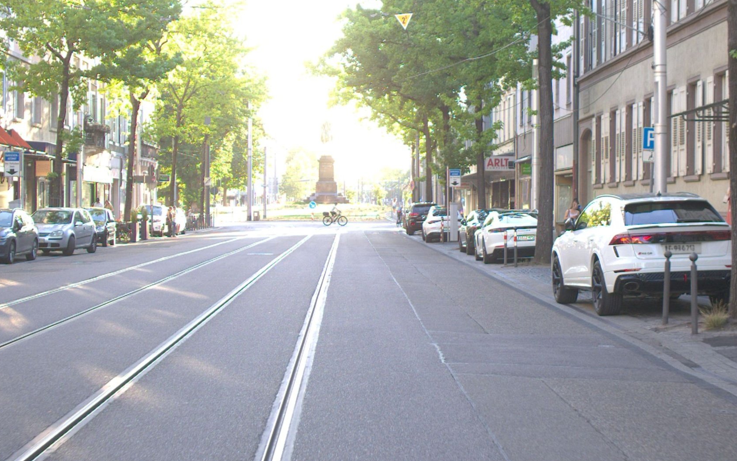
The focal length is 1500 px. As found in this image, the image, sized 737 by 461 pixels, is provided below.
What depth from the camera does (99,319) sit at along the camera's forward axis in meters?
19.3

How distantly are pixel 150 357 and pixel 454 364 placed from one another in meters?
2.96

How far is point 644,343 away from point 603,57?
128 feet

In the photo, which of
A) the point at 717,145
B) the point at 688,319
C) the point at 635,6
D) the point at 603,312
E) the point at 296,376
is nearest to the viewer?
the point at 296,376

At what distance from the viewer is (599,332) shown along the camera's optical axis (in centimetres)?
1845

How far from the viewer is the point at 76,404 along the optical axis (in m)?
11.3

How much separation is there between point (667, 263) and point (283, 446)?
11.6 m

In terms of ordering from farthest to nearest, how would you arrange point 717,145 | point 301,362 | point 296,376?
point 717,145 > point 301,362 > point 296,376

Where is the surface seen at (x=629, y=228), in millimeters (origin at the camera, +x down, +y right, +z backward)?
(-27, 3605, -20750)

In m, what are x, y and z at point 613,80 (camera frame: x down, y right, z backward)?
(-5.26, 8.66, -53.12)

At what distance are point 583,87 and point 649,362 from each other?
46.5 meters

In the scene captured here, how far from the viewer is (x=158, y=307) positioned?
834 inches

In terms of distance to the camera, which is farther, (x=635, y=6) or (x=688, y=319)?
(x=635, y=6)

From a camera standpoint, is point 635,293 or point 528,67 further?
point 528,67

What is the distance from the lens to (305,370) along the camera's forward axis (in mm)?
13656

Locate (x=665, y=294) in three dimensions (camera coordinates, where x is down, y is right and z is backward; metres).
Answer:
(0.87, 4.10, -20.75)

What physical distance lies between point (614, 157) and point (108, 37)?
18.3 meters

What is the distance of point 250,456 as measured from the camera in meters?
9.06

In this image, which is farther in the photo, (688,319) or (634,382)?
(688,319)

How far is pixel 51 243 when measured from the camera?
4299cm

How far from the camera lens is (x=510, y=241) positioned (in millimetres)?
38848

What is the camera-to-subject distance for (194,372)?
13.5 metres

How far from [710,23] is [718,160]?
12.0ft
